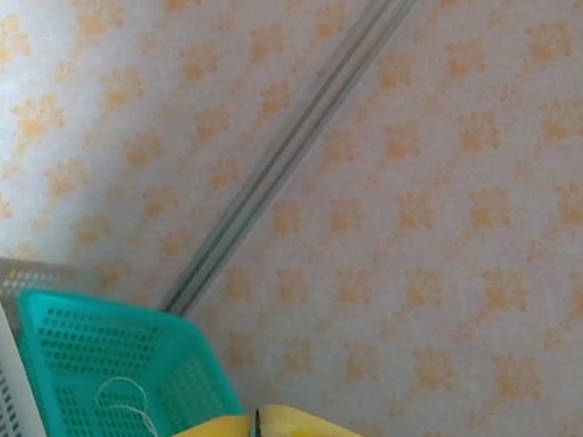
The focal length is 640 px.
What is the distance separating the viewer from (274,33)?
0.76 meters

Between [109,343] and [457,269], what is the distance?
0.43m

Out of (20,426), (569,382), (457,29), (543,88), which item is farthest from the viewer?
(457,29)

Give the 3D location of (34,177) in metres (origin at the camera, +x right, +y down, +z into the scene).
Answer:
(-0.280, -0.045, 0.680)

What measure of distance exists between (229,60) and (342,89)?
0.18 m

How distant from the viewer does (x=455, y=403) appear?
72.6 centimetres

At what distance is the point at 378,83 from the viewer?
0.84m

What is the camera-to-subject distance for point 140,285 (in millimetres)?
910

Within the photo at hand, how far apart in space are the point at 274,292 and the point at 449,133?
316mm

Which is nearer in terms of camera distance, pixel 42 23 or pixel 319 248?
pixel 42 23

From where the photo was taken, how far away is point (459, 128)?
0.77 metres

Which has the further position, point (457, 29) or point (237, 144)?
point (237, 144)

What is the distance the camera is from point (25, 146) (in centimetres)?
64.6

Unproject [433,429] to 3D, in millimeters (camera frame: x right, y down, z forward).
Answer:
(160, 240, 735)

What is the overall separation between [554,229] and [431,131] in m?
0.19

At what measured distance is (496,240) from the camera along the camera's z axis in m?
0.73

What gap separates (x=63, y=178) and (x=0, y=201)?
0.235 ft

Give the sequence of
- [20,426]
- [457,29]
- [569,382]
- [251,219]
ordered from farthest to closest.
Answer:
[251,219] > [457,29] > [569,382] > [20,426]

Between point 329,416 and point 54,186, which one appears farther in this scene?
point 329,416

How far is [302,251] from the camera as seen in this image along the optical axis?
86.8cm

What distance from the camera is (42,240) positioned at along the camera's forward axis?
744mm

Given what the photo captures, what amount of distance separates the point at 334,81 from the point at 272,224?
0.21 metres

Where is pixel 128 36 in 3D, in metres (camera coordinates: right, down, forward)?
(-0.166, -0.186, 0.639)
